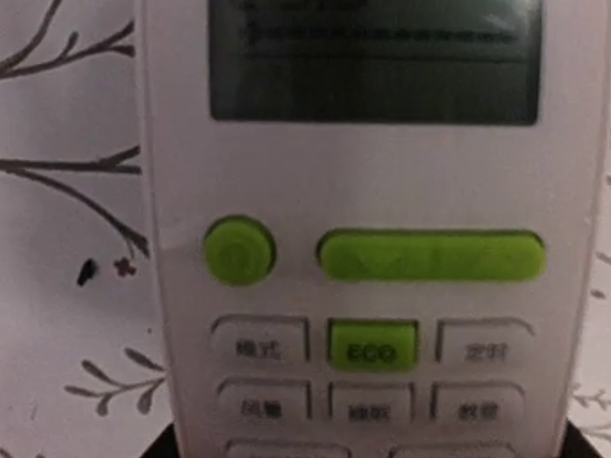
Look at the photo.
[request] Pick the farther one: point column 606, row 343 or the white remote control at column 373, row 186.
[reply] point column 606, row 343
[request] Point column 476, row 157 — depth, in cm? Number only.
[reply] 6.2
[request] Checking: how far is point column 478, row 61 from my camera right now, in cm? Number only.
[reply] 5.8
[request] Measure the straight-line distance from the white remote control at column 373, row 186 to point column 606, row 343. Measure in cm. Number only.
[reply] 9.3
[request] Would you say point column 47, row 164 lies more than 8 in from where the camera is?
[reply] No
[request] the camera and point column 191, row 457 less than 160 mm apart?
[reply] Yes
